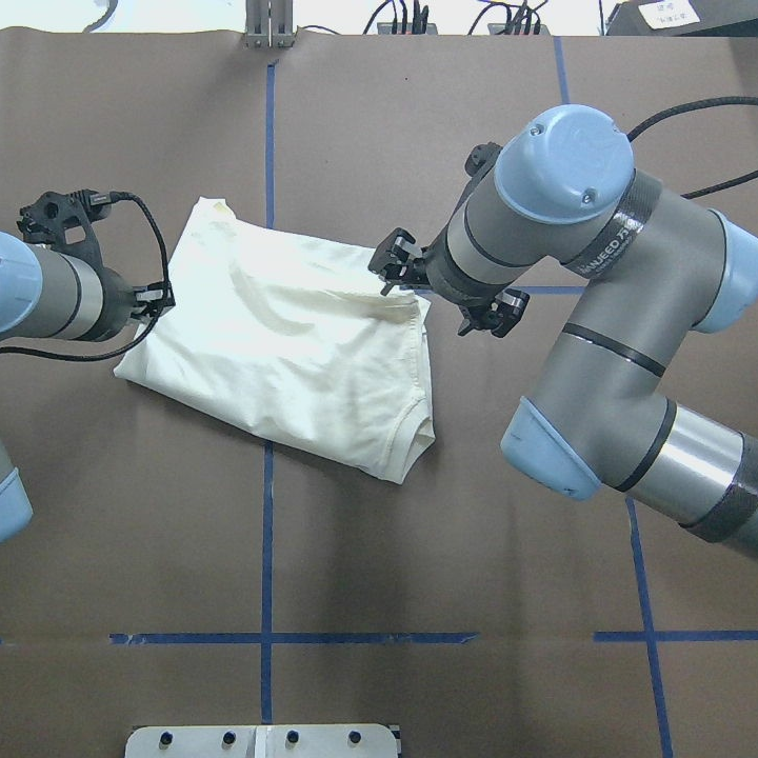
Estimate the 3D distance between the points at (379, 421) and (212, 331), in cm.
21.9
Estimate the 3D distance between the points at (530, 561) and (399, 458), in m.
0.177
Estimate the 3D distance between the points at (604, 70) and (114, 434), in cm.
82.7
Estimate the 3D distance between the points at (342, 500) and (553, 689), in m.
0.281
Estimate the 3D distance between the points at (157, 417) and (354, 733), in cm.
39.0
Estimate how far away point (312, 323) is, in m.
0.856
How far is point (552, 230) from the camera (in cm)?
50.0
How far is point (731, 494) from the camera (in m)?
0.486
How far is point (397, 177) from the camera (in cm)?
96.1
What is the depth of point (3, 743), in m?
0.717
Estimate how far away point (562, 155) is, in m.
0.465
